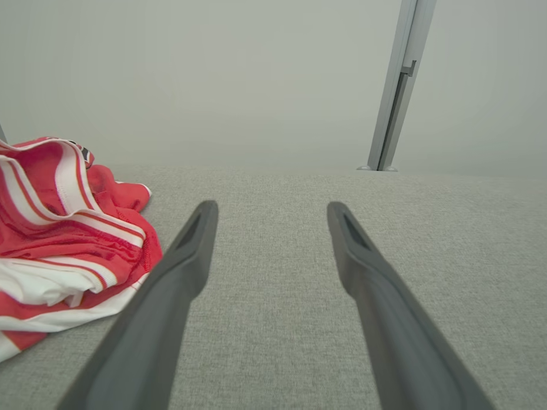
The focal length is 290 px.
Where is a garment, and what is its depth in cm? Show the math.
Pixel: (19, 234)
Opposite edges: (34, 140), (34, 343)
Apparent span = 343 - 140 = 203 px
Physical span ≈ 15.2 cm
Distance = focal length * physical span / apparent span = 290 * 15.2 / 203 = 21.7 cm
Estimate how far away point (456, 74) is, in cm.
64.6
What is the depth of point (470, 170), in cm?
75.8
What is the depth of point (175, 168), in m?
0.444
